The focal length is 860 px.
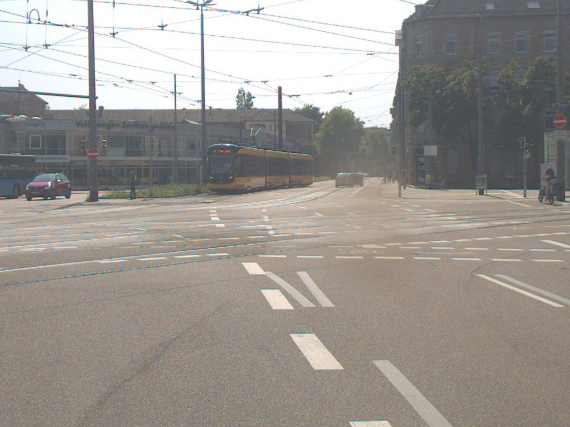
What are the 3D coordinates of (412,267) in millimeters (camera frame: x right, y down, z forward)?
(2053, 823, 14007)

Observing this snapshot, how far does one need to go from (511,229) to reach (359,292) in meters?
11.4

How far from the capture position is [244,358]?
7.40m

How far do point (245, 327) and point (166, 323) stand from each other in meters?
0.79

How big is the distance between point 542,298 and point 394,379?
480cm

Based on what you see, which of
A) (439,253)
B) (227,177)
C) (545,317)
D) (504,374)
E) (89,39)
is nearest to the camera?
(504,374)

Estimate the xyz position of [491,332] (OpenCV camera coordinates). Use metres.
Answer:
(2.06, 1.13, 8.74)

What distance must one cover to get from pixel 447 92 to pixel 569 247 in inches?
2196

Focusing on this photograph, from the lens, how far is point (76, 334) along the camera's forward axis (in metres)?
8.27

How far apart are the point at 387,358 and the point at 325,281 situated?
4.75m

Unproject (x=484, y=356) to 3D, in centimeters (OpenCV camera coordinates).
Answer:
(172, 118, 755)

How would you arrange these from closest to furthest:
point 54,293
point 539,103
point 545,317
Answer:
point 545,317, point 54,293, point 539,103

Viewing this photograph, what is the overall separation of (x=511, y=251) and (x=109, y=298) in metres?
8.88

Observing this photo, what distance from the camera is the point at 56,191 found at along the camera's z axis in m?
52.3

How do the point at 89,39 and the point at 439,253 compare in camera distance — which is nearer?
the point at 439,253

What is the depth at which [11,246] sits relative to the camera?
17.7 m

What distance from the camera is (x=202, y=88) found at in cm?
6776

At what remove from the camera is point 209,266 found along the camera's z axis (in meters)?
13.6

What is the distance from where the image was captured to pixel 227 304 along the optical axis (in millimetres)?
10084

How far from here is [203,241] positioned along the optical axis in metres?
18.2

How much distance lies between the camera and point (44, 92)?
46.0 meters

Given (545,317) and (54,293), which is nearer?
(545,317)

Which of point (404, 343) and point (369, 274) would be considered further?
point (369, 274)
